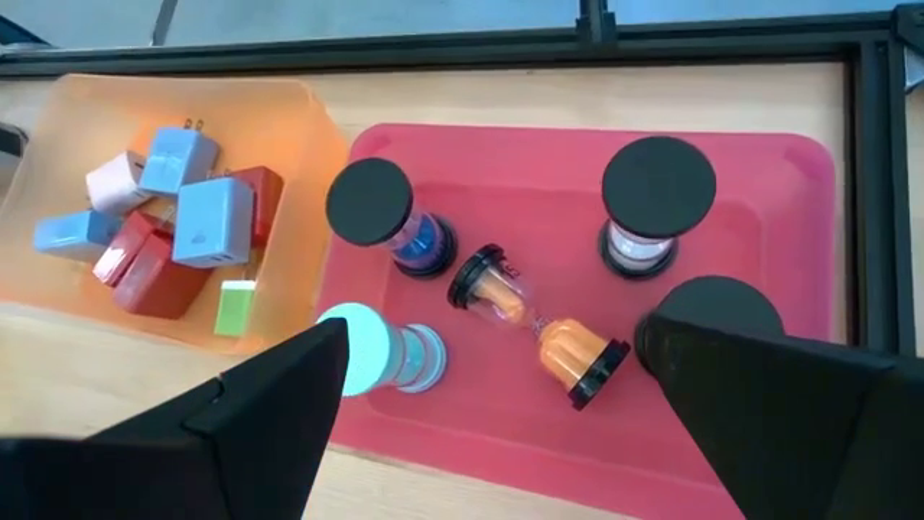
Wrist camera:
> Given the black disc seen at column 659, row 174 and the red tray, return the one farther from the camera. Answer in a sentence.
Ranking the black disc seen at column 659, row 174 and the red tray by depth, the farther comes out as the red tray.
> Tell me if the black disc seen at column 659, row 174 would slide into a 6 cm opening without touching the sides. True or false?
true
